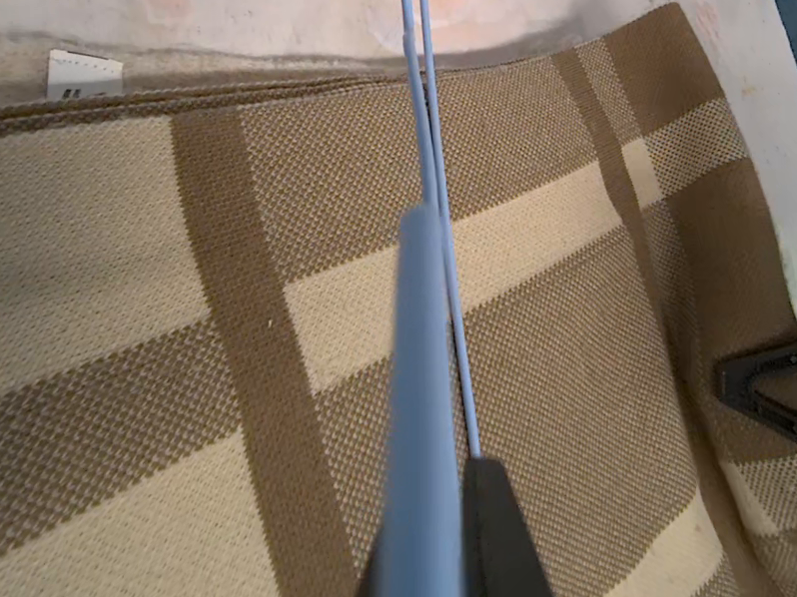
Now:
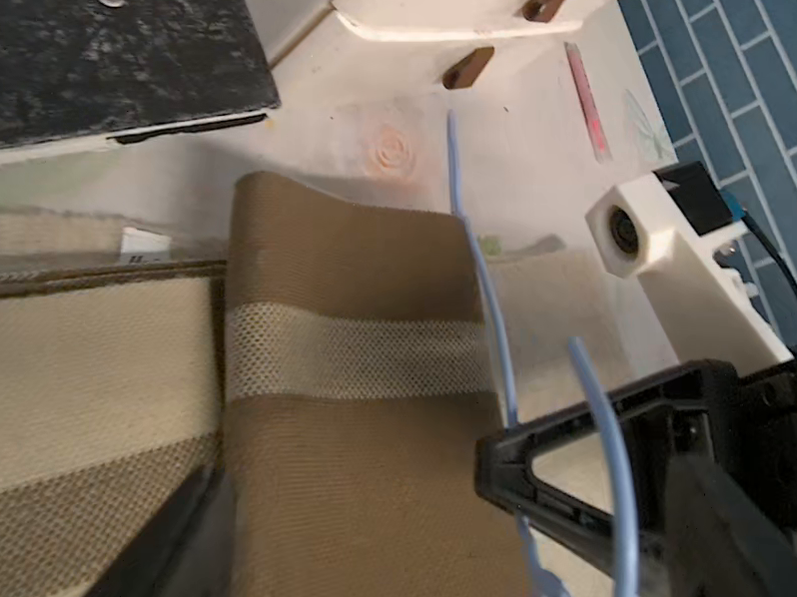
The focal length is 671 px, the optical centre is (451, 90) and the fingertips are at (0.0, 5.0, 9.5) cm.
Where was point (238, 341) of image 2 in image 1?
[228, 200]
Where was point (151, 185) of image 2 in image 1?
out of view
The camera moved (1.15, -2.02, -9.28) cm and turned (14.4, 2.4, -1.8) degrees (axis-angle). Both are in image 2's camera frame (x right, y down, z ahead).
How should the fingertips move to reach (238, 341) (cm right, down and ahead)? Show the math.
Same point in image 1: (228, 200)
Lens distortion: small
Without the rotation = (228, 200) rotated by (-14.4, -2.4, 1.8) degrees = (171, 380)
Parallax in x = 171 − 238 = -67 px
Pixels from centre = 171 − 451 = -280 px
Depth = (focal length × move right − pixels from centre × move ahead) ÷ parallax = (671 × 1.15 − (-280) × (-9.28)) ÷ (-67) = (771.65 − 2598.4) ÷ (-67) = -1826.75 ÷ (-67) = 27.3 cm
Right of the camera ≈ -8.6 cm
Down from the camera ≈ 9.5 cm
From the fingertips = (right, down, depth) − fingertips = (-8.6, 9.5, 27.3) − (0.0, 5.0, 9.5) = (-8.6, 4.5, 17.8) cm
Between the fingers? no
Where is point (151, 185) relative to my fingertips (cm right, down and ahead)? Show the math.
Same point in image 1: out of view, so can't triangulate
Estimated depth ≈ 30.7 cm
Right of the camera ≈ -13.7 cm
Down from the camera ≈ 4.0 cm
From the fingertips = (right, down, depth) − fingertips = (-13.7, 4.0, 30.7) − (0.0, 5.0, 9.5) = (-13.7, -1.0, 21.2) cm
Between the fingers? no
